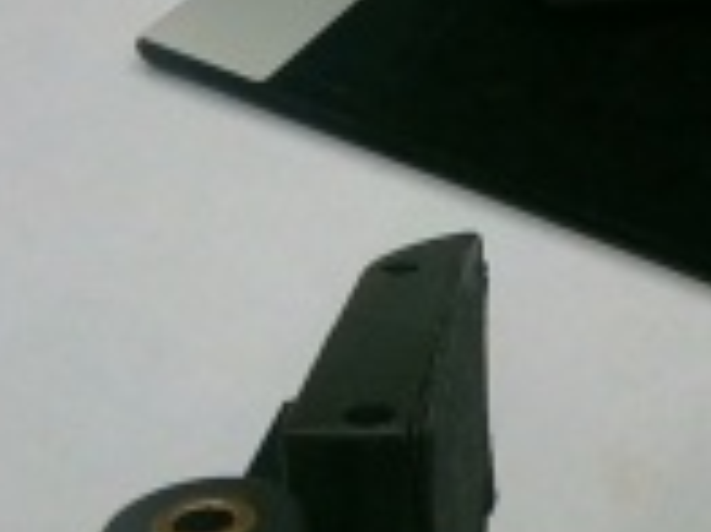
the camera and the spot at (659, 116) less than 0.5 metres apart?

yes

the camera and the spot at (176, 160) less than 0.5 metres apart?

yes

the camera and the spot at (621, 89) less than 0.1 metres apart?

no

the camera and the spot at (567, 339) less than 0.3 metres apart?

yes

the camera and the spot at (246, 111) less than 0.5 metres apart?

yes

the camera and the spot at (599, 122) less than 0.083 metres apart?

no

